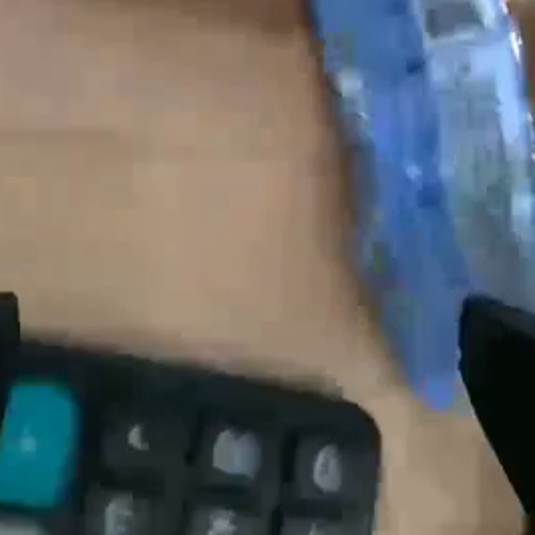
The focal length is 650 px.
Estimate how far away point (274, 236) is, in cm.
16.4
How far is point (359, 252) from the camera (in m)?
0.17
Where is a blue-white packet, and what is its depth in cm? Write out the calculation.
Location: (423, 55)
Edge pixels: (352, 158), (531, 125)
Size in pixels = √((531 − 352)² + (158 − 125)²) = 182 px
Real size ≈ 4.4 cm
Depth = focal length × real size ÷ size in pixels = 650 × 4.4 ÷ 182 = 15.7 cm
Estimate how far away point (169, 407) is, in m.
0.15
